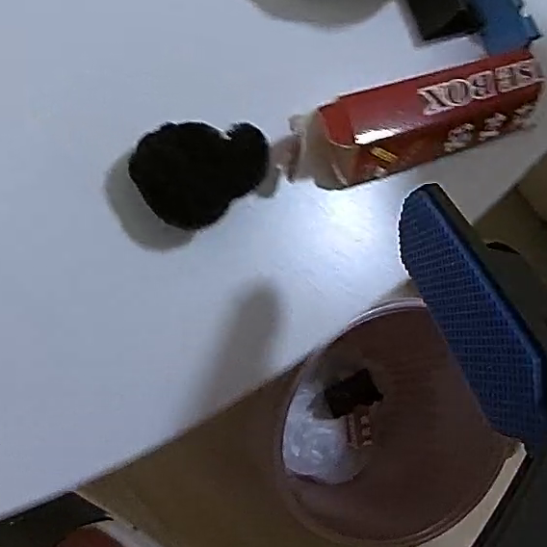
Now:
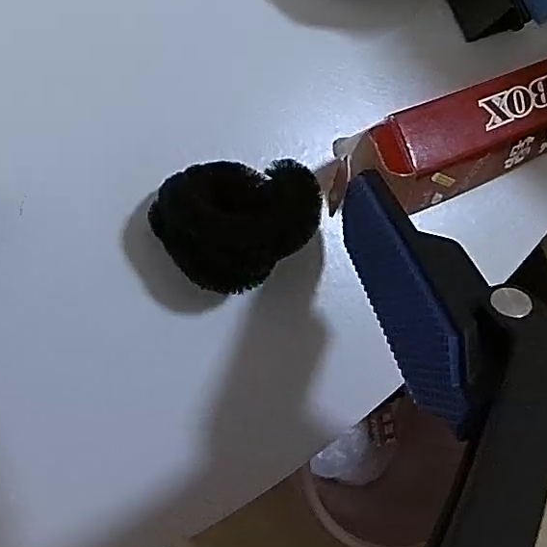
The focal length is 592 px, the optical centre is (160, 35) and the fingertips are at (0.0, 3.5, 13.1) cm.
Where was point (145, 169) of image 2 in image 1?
[125, 126]
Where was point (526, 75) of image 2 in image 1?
[467, 70]
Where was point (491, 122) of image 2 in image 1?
[430, 108]
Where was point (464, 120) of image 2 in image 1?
[406, 105]
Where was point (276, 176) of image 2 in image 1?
[235, 137]
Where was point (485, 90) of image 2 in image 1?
[428, 80]
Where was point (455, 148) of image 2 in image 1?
[395, 128]
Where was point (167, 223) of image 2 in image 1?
[142, 173]
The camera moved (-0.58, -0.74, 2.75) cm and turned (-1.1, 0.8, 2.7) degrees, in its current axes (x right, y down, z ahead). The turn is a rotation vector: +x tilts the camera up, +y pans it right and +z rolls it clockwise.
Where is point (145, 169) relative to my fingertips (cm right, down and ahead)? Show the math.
In image 1: (125, 126)
Lens distortion: small
With the camera's turn undone = (125, 126) rotated by (1.1, -0.8, -2.7) degrees = (121, 116)
Shift in y = 116 - 169 = -53 px
Pixels from centre = 116 - 35 = 81 px
Depth = (focal length × move down - pixels from centre × move ahead) / shift = (592 × (-0.74) - 81 × 2.75) / (-53) = (-438.08 - 222.75) / (-53) = -660.83 / (-53) = 12.5 cm
Right of the camera = (x - centre x) × depth / focal length = (145 - 160) × 12.5 / 592 = -0.3 cm
Down from the camera = (y - centre y) × depth / focal length = (169 - 35) × 12.5 / 592 = 2.8 cm
From the fingertips = (right, down, depth) - fingertips = (-0.3, 2.8, 12.5) - (0.0, 3.5, 13.1) = (-0.3, -0.7, -0.6) cm
Between the fingers? yes
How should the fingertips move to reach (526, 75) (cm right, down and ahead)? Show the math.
In image 1: (467, 70)
Lens distortion: too large to triangulate
Estimated depth ≈ 13.3 cm
Right of the camera ≈ 9.5 cm
Down from the camera ≈ 1.0 cm
From the fingertips = (right, down, depth) - fingertips = (9.5, 1.0, 13.3) - (0.0, 3.5, 13.1) = (9.5, -2.5, 0.2) cm
Between the fingers? no
